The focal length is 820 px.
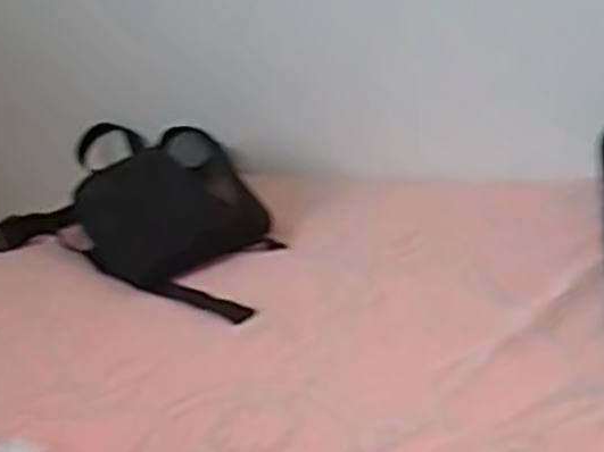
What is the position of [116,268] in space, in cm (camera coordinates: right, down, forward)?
(-16.4, 3.8, 72.7)

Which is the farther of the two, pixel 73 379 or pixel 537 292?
pixel 537 292

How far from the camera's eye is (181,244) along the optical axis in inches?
27.74

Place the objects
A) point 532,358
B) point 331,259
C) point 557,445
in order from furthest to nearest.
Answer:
1. point 331,259
2. point 532,358
3. point 557,445

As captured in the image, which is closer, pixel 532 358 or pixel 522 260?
pixel 532 358

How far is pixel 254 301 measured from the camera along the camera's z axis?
67.6 centimetres

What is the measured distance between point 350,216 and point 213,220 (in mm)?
155

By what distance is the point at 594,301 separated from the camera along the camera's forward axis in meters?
0.629

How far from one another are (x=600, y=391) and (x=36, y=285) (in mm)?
457

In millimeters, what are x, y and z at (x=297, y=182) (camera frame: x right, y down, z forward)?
(-5, -45, 855)

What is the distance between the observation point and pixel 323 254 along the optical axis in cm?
75.8

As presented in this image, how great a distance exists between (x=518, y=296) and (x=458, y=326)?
6.2 centimetres

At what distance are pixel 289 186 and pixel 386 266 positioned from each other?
6.83 inches

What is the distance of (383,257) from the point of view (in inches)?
28.93

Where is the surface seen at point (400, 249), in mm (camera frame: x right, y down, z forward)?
(89, 21, 743)

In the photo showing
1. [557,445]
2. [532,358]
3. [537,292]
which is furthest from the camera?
[537,292]

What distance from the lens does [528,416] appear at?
520 millimetres

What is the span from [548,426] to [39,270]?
456 mm

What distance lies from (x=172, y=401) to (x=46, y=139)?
0.827 m

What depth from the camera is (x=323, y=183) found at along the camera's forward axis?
0.855m

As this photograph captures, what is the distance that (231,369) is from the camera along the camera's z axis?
584mm

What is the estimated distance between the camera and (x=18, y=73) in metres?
1.184

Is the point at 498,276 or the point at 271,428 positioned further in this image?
the point at 498,276
